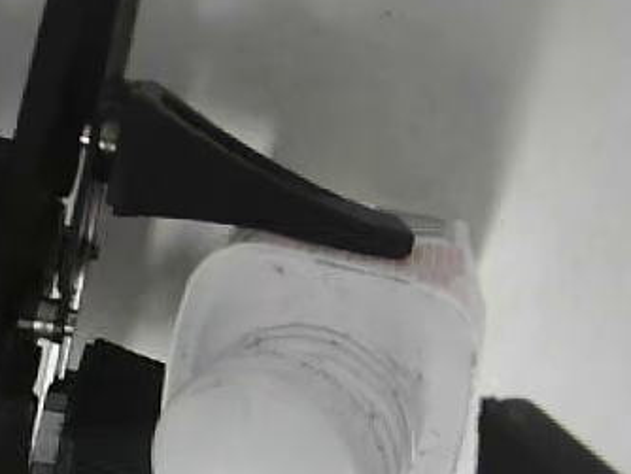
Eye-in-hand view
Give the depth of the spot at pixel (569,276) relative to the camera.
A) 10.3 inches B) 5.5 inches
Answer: A)
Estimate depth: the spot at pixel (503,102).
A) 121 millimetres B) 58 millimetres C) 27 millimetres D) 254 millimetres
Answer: D)
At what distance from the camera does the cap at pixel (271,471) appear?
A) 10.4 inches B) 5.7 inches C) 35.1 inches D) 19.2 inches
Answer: B)
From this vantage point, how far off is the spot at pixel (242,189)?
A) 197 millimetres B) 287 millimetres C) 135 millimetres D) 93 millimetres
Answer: A)
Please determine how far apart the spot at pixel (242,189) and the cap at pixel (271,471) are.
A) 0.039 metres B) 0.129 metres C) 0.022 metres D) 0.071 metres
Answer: D)
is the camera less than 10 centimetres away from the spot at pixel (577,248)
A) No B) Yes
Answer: A)
